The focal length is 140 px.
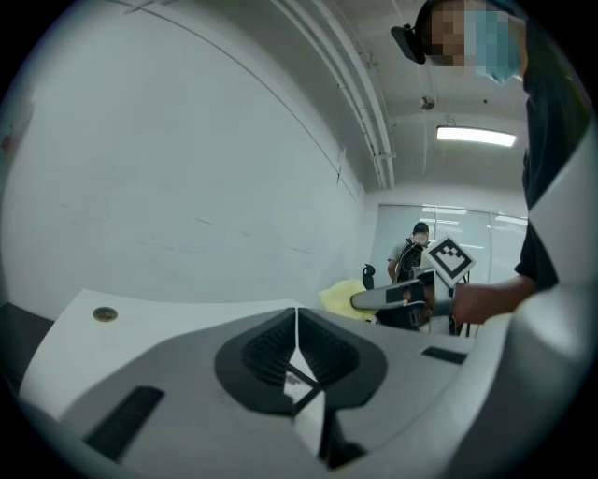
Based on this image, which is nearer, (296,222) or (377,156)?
(296,222)

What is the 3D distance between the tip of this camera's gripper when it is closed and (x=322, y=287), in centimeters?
161.3

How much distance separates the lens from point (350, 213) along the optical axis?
2.097 m

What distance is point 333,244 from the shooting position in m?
1.711

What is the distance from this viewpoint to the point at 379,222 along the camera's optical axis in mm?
2463

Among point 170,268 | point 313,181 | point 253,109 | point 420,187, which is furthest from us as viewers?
point 420,187

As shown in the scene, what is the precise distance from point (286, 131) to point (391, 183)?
230.3 centimetres

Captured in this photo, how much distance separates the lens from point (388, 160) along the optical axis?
1.828 m

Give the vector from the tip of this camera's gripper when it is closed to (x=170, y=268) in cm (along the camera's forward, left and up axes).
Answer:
(40.9, 60.7, -8.4)

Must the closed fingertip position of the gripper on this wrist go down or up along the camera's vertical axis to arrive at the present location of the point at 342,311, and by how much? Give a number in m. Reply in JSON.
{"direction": "down", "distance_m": 0.061}

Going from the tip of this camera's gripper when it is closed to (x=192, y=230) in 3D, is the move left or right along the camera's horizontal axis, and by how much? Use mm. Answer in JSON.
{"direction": "left", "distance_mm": 528}

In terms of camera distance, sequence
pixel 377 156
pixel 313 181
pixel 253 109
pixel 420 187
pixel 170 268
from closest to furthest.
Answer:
pixel 170 268, pixel 253 109, pixel 313 181, pixel 377 156, pixel 420 187

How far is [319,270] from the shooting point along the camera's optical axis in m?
1.506

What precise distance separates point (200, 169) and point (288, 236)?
74.1 centimetres

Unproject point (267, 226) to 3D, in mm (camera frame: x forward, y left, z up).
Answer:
(947, 212, 81)

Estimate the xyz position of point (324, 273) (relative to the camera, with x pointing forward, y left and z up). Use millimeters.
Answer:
(1611, -305, -411)

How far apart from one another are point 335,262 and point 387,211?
158.1 centimetres

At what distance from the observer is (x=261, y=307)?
22.13 inches

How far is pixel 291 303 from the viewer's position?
0.708 metres

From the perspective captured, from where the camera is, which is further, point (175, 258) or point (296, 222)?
point (296, 222)

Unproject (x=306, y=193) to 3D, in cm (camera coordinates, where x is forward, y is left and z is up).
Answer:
(123.0, -6.6, 40.9)

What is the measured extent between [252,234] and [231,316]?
0.538 meters

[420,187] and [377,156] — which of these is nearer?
[377,156]

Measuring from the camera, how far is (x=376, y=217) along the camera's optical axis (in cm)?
250.0

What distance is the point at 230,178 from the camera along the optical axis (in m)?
0.714

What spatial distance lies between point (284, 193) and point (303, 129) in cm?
69.9

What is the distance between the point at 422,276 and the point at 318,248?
1.304 m
